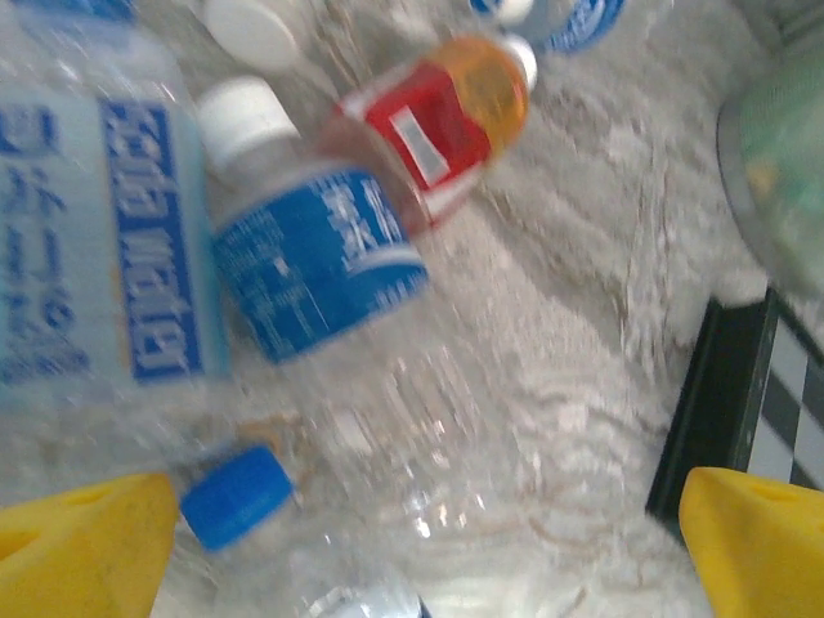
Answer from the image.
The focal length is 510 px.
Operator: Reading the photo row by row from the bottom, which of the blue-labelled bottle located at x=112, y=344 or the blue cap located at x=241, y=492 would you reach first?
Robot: the blue cap
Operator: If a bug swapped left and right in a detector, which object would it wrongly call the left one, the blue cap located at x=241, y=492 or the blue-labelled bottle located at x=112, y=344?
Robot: the blue cap
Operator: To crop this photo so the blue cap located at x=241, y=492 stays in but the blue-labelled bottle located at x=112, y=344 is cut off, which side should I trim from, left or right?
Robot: left
